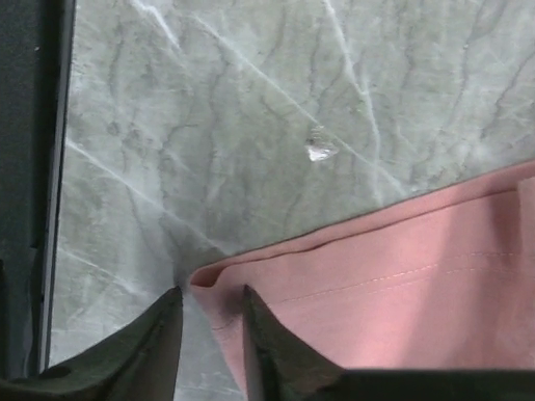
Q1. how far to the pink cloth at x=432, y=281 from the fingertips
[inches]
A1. Approximately 3.1 inches

